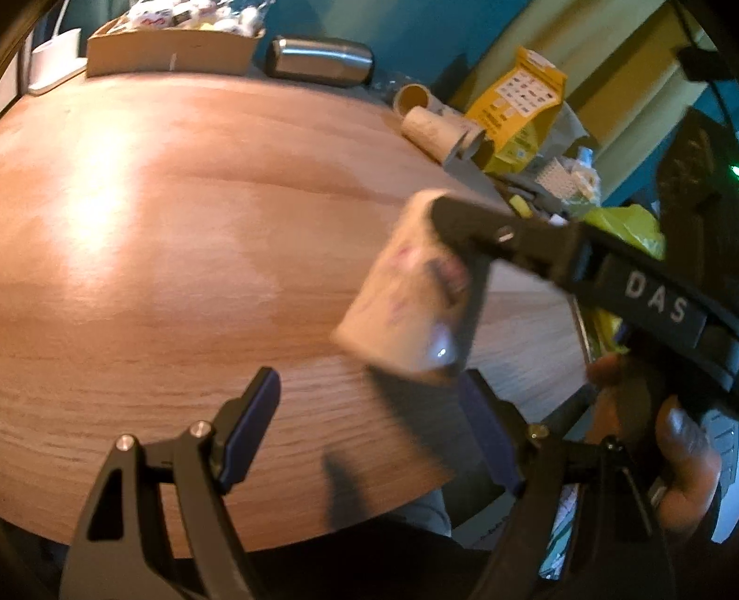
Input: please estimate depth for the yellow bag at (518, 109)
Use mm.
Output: 378 millimeters
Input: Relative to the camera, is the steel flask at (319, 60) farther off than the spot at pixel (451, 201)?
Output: yes
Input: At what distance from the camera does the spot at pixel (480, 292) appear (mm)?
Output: 124 millimeters
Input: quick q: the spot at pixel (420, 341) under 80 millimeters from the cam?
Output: no
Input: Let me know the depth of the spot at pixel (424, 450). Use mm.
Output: 169 millimeters
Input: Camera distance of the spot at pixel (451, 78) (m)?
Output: 0.468 meters
